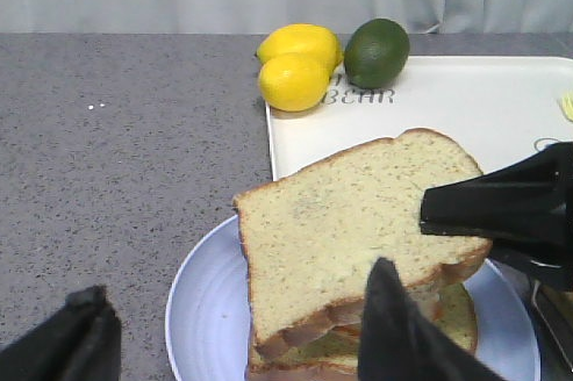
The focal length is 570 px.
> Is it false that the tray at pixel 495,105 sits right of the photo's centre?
No
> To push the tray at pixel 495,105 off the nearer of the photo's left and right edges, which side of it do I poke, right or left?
Left
